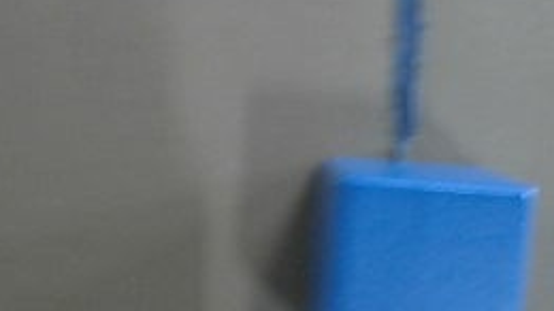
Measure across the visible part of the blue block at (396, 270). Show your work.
Real size ≈ 5.3 cm
Edges: (318, 264), (526, 280)
Size in pixels = sqrt((526 - 318)^2 + (280 - 264)^2) = 209 px
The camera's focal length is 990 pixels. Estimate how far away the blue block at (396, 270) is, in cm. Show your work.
Distance = focal length * real size / size in pixels = 990 * 5.3 / 209 = 25.1 cm
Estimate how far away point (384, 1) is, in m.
0.291
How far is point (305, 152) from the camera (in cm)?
29.3
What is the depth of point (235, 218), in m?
0.294
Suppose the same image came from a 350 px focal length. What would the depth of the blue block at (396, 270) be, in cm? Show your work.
Distance = focal length * real size / size in pixels = 350 * 5.3 / 209 = 8.9 cm
